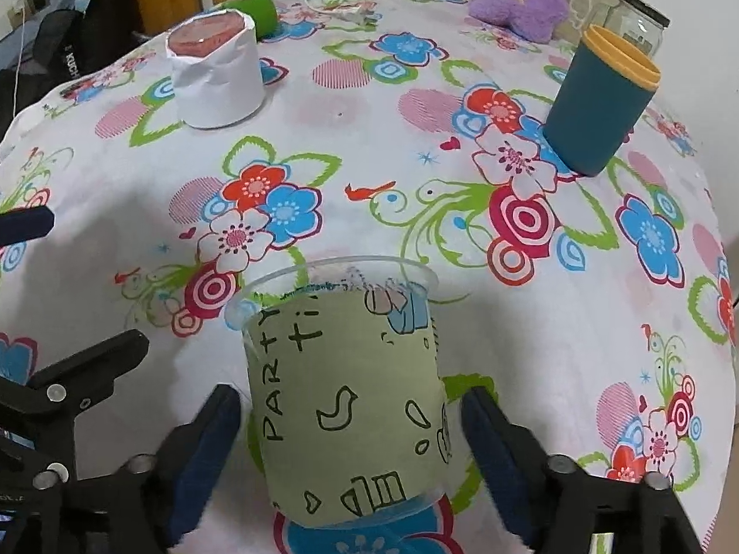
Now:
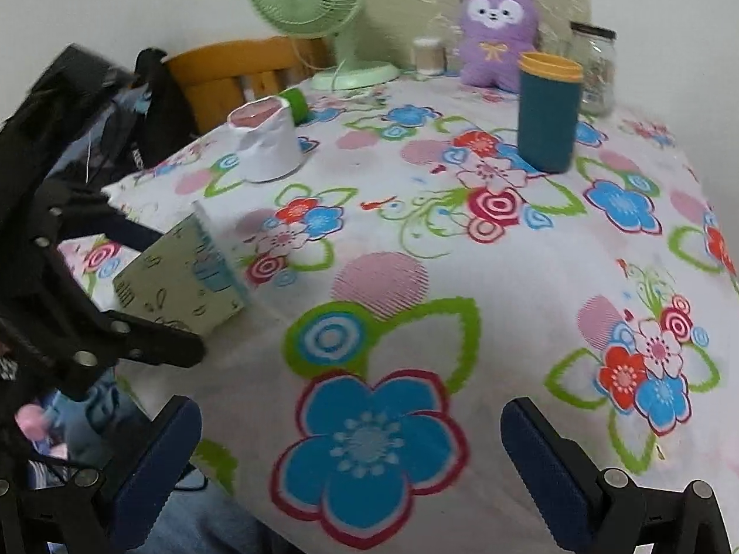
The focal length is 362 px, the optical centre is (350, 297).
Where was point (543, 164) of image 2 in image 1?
[576, 162]
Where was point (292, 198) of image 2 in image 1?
[247, 162]
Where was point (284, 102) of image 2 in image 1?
[247, 21]
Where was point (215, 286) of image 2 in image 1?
moved
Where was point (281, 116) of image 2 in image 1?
[241, 42]
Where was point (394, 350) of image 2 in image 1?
hidden
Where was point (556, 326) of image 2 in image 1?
[576, 422]
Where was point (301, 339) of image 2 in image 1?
hidden
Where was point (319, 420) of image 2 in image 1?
[304, 543]
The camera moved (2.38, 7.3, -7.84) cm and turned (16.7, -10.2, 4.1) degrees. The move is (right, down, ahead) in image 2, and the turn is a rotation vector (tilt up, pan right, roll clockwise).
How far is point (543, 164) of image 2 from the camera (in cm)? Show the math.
Match in image 1: (576, 162)
Lens distortion: too large to triangulate
Depth by eye: about 28.8 cm
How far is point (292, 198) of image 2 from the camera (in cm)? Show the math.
Match in image 1: (247, 162)
Lens distortion: too large to triangulate
Depth by eye: about 31.5 cm
